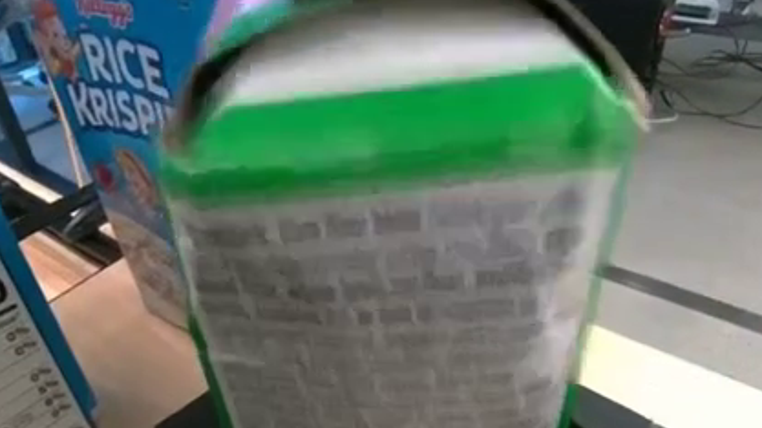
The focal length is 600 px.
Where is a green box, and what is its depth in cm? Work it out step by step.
Position in the image: (377, 293)
Edges: (185, 274), (600, 274)
Size in pixels = 600 - 185 = 415 px
Real size ≈ 4.0 cm
Depth = focal length · real size / size in pixels = 600 · 4.0 / 415 = 5.8 cm
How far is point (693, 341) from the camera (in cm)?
148.3
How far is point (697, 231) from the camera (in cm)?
182.6
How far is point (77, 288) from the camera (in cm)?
22.4
